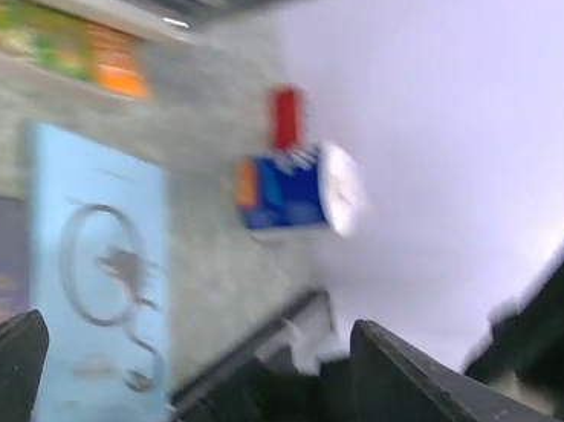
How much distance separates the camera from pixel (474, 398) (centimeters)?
9.5 cm.
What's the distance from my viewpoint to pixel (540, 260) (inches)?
32.2 in.
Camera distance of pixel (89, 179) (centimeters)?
43.2 cm.
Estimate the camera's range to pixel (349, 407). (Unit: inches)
22.8 in.
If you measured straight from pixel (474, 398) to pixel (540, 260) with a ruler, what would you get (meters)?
0.785 m.
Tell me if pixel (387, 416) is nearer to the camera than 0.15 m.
Yes.
